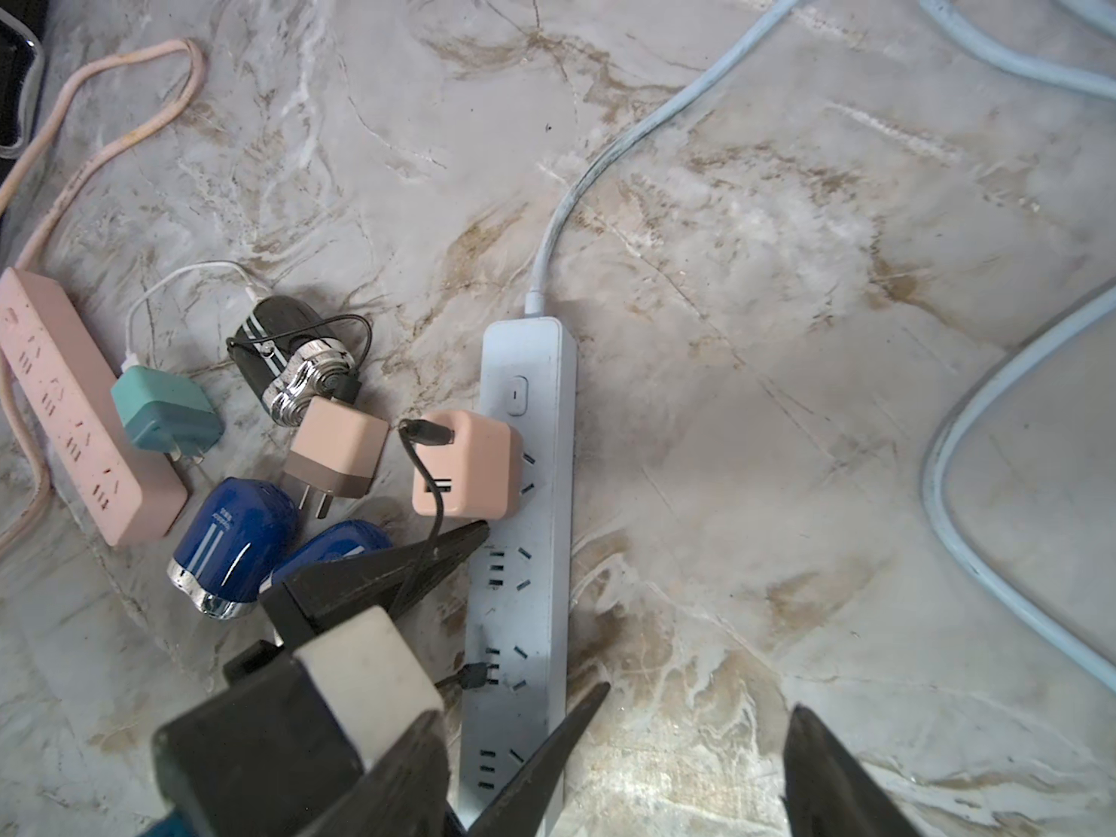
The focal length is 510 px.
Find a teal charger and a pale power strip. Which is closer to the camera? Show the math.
Teal charger: pixel (167, 412), depth ~ 30.4 cm
Pale power strip: pixel (530, 610), depth ~ 23.9 cm
Comparison: 23.9 < 30.4
Closer to the camera: pale power strip
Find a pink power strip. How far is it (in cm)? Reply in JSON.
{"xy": [77, 423], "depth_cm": 32.7}
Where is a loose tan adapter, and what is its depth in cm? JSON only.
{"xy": [336, 453], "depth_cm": 27.6}
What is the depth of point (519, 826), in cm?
16.5
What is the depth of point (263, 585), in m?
0.271
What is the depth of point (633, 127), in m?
0.281
